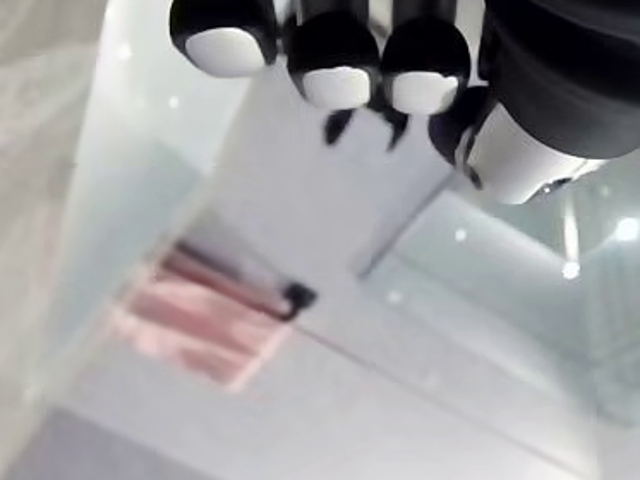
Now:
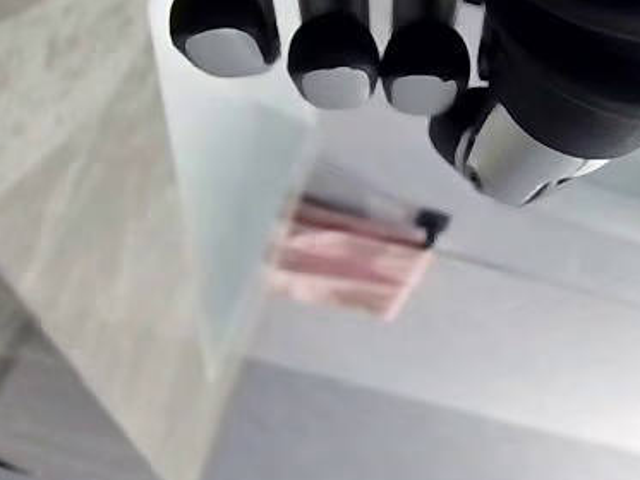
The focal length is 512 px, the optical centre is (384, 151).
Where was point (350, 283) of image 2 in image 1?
[202, 344]
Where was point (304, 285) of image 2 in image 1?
[152, 336]
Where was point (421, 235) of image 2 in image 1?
[285, 307]
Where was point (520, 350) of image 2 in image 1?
[355, 449]
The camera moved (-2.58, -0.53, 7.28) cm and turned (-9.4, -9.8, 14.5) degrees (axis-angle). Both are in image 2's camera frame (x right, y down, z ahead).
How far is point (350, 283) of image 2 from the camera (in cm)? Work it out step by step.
Same point in image 1: (202, 344)
Lens distortion: small
Corrected for the turn = (202, 344) rotated by (9.4, 9.8, -14.5) degrees = (340, 273)
Disparity in x = 340 - 350 = -10 px
Pixels from centre = 340 - 384 = -44 px
Depth = (focal length * move right - pixels from centre * move ahead) / disparity = (512 * (-2.58) - (-44) * 7.28) / (-10) = (-1320.96 - (-320.32)) / (-10) = -1000.64 / (-10) = 100.1 cm
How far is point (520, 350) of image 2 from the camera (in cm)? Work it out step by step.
Same point in image 1: (355, 449)
Lens distortion: small
Corrected for the turn = (355, 449) rotated by (9.4, 9.8, -14.5) degrees = (502, 337)
Disparity in x = 502 - 520 = -18 px
Pixels from centre = 502 - 384 = 118 px
Depth = (focal length * move right - pixels from centre * move ahead) / disparity = (512 * (-2.58) - 118 * 7.28) / (-18) = (-1320.96 - 859.04) / (-18) = -2180 / (-18) = 121.1 cm
